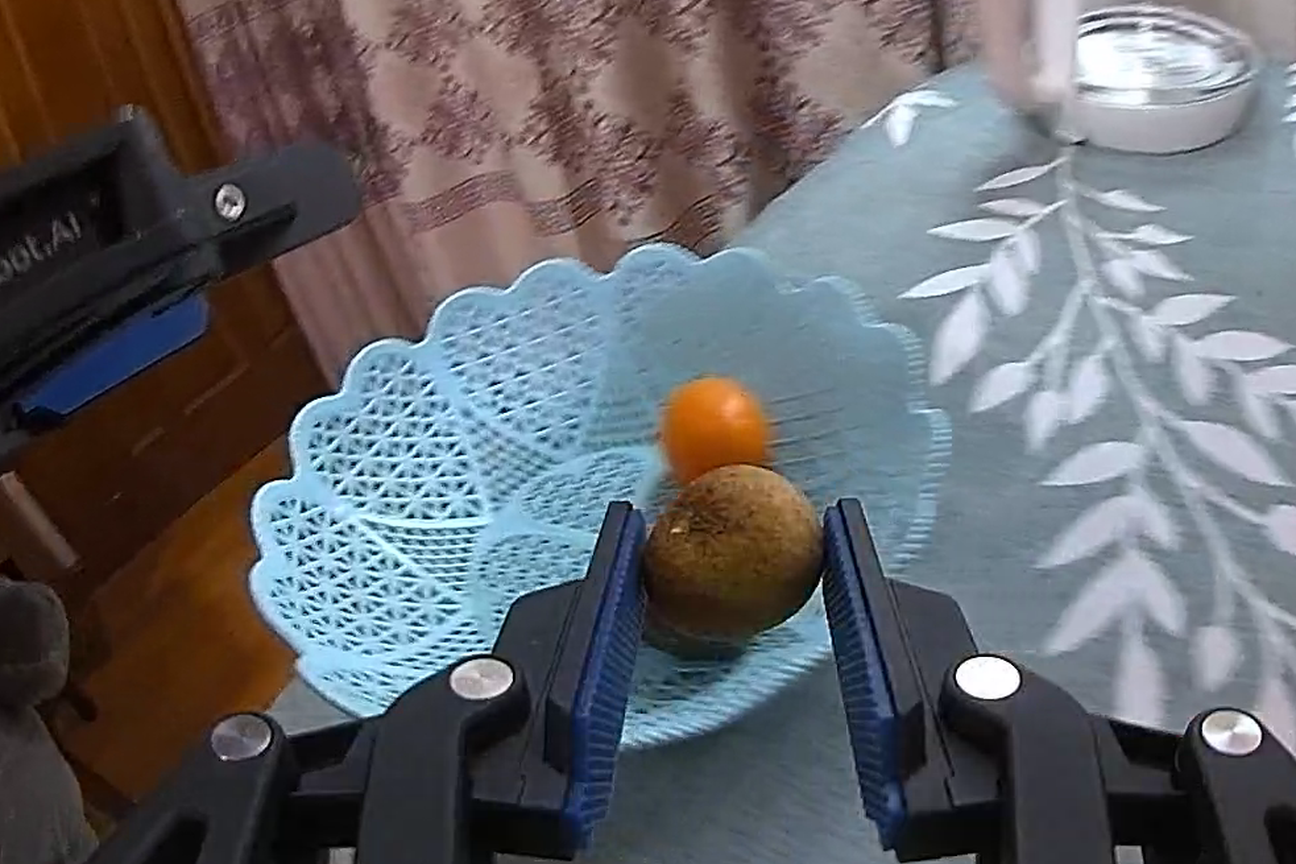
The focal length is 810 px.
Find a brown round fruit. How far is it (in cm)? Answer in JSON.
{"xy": [737, 545], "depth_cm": 10.7}
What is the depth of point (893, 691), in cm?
7.3
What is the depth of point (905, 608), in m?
0.090
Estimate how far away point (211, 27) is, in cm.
116.9
